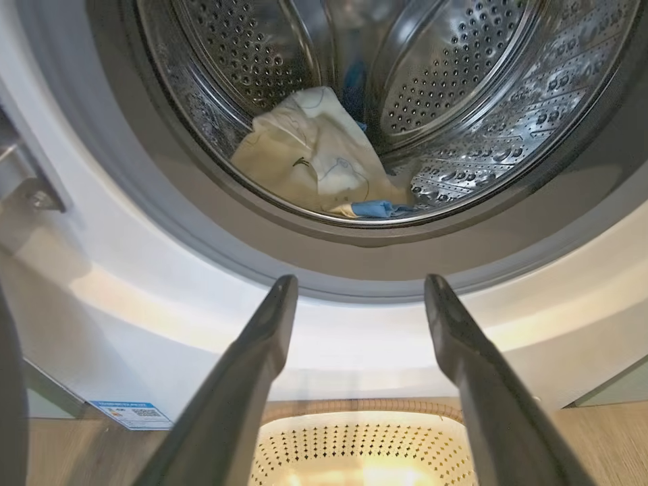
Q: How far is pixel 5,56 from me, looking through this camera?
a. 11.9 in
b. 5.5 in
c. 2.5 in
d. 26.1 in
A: b.
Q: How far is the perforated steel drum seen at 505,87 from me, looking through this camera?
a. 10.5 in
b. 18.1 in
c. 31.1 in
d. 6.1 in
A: b.
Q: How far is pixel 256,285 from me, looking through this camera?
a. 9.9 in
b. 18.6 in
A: a.
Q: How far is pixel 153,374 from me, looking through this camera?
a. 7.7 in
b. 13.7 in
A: b.
